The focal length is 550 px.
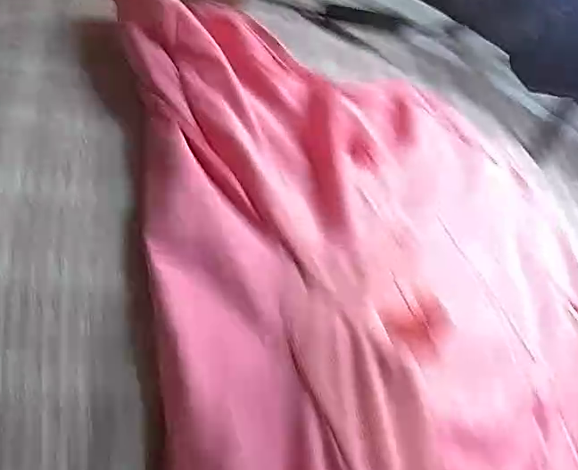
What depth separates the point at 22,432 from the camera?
139 mm

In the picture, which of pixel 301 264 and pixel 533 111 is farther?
pixel 533 111

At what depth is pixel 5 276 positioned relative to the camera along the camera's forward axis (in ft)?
0.543

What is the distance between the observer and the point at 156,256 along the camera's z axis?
7.70 inches

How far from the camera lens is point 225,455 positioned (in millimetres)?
162

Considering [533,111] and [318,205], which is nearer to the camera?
[318,205]

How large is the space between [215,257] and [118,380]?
6.2cm

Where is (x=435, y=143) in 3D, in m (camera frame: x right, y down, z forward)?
(0.100, -0.065, 0.365)

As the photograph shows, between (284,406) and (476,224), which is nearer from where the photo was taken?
(284,406)

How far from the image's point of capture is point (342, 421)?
18.9 centimetres

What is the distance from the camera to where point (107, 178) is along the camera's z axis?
21.1cm

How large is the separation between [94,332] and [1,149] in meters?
0.087

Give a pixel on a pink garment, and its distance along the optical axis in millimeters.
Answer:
[366, 304], 230 millimeters

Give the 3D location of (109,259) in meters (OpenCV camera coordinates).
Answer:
(-0.064, 0.008, 0.189)

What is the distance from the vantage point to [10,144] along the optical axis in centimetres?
19.7

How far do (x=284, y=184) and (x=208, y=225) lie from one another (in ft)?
0.161

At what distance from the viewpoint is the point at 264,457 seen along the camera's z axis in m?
0.167

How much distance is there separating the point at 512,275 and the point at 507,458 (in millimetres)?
130
